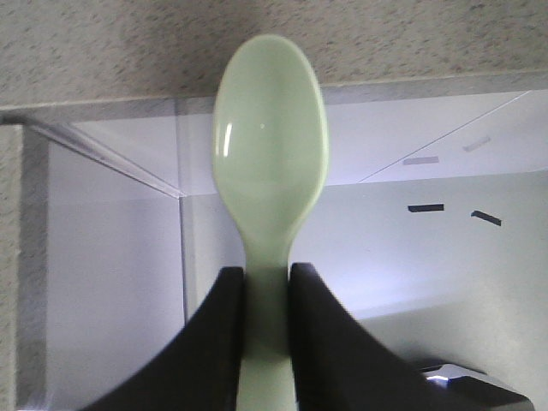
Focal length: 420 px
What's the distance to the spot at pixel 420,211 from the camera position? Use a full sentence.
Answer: The camera is separated from the spot at pixel 420,211 by 1187 mm.
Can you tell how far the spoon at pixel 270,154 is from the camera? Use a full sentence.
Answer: Along the camera's viewing axis, the spoon at pixel 270,154 is 122 mm out.
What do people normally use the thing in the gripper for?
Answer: It is normally used for stirring, scooping or eating food.
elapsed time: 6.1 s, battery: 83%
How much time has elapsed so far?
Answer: 6.1 seconds
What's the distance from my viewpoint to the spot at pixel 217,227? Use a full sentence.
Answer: The camera sees the spot at pixel 217,227 at a depth of 1138 mm.
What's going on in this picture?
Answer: A pale green spoon is held by dark gripper fingers above a sink-like basin with a speckled stone-look edge.
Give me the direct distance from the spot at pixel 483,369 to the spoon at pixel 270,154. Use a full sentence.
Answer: The spot at pixel 483,369 and the spoon at pixel 270,154 are 1284 mm apart.
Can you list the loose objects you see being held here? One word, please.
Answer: Spoon
